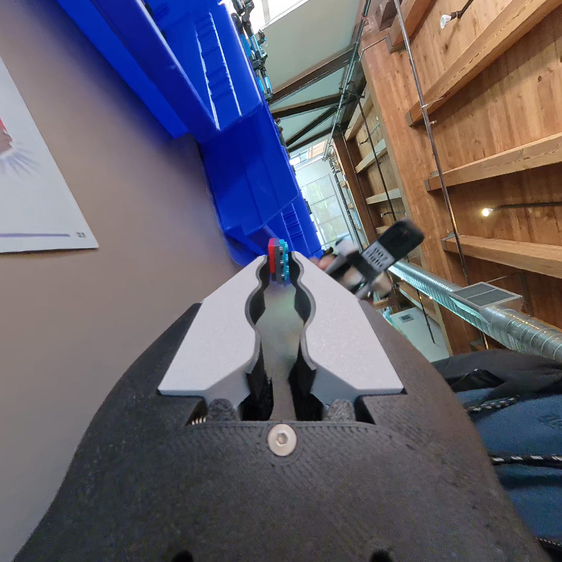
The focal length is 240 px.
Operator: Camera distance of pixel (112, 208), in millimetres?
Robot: 141 mm
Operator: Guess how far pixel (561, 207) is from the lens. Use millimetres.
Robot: 2559 mm
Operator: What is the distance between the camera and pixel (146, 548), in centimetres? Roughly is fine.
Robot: 4 cm
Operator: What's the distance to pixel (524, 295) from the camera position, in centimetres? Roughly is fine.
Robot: 343 cm
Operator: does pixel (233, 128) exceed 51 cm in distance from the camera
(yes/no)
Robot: no
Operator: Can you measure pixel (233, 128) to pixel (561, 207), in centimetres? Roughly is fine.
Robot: 389 cm
